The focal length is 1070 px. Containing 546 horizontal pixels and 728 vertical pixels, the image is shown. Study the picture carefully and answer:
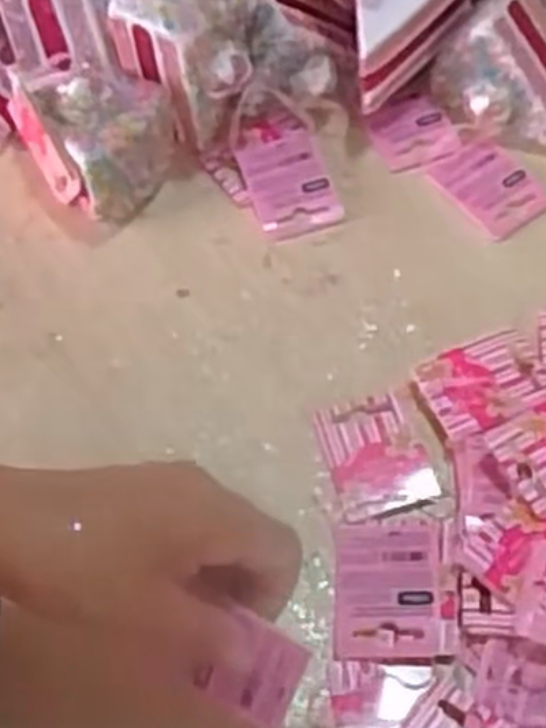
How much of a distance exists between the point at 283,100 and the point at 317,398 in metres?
0.185

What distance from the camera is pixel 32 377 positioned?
1.795 ft

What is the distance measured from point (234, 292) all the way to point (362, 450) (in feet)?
0.383

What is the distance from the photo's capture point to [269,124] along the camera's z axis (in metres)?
0.623

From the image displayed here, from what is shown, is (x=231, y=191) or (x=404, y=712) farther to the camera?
(x=231, y=191)

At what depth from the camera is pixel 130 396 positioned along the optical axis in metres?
0.541

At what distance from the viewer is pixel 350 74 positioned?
63.2cm

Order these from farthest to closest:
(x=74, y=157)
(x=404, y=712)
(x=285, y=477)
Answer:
(x=74, y=157)
(x=285, y=477)
(x=404, y=712)

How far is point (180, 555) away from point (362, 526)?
135 millimetres

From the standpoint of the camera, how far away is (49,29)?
621mm

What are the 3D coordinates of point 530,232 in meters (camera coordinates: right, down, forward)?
(0.142, -0.072, 0.586)

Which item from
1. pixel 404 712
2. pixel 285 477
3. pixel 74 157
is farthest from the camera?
pixel 74 157

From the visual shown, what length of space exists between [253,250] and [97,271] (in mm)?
84

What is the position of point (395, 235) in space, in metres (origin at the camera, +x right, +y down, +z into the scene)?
(0.067, -0.071, 0.590)

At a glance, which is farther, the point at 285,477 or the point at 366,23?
the point at 366,23

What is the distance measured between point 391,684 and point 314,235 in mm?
250

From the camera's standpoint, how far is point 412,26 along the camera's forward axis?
1.922ft

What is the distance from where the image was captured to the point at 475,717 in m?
0.437

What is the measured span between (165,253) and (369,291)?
11.3 cm

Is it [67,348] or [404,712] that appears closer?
[404,712]

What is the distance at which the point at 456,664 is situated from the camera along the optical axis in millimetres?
455

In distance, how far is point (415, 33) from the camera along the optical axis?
0.589 meters

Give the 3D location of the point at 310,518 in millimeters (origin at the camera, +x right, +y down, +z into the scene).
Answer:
(18, 72, 499)
